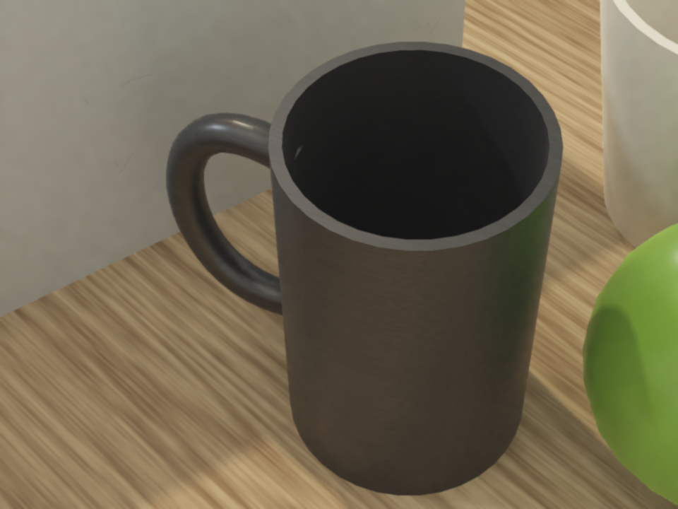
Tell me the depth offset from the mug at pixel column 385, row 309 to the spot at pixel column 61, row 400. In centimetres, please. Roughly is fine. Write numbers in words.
Eight centimetres

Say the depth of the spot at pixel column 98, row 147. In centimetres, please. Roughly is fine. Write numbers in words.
Thirty-seven centimetres

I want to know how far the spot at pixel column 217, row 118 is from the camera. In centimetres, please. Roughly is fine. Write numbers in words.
Thirty-two centimetres

